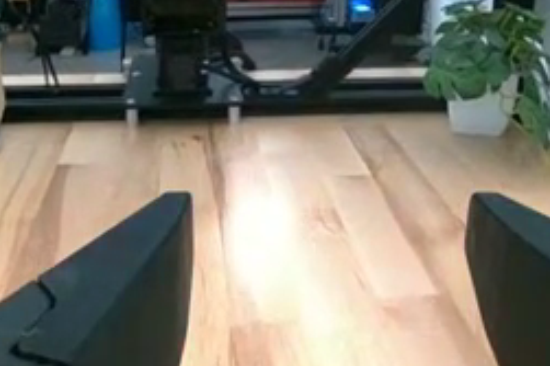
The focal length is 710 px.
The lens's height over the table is 0.259 m.
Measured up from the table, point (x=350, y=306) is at 0.000 m.
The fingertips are 0.205 m off the table.
